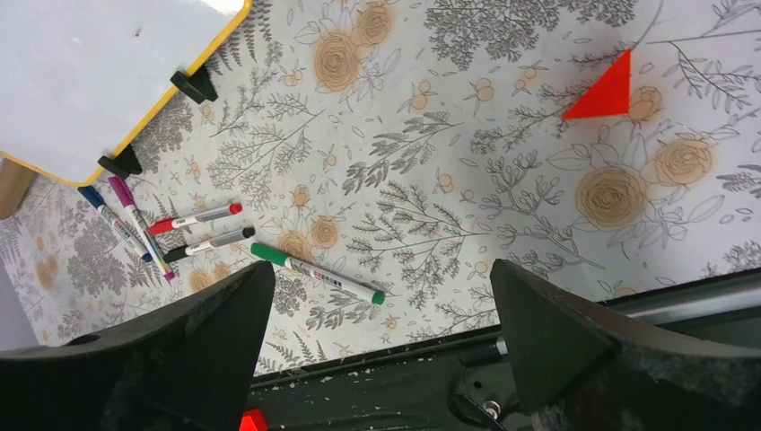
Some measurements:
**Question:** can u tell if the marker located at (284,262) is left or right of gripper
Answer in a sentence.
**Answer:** I'm going with left.

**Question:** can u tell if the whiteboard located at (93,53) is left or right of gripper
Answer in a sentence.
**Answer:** I'm going with left.

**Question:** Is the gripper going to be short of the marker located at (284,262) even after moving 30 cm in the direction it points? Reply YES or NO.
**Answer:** NO

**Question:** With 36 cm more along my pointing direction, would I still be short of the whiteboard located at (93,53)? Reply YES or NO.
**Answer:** NO

